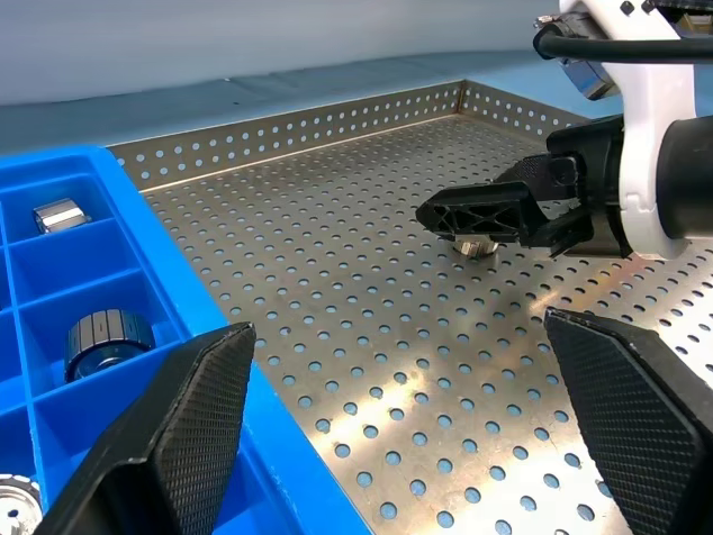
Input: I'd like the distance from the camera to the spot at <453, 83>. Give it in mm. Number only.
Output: 486
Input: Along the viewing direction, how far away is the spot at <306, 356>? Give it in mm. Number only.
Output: 223
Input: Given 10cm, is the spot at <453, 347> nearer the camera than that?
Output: No
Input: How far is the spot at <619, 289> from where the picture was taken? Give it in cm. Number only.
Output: 27
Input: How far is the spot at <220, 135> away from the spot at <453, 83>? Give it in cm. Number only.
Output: 26
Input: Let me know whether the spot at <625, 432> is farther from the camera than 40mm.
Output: Yes
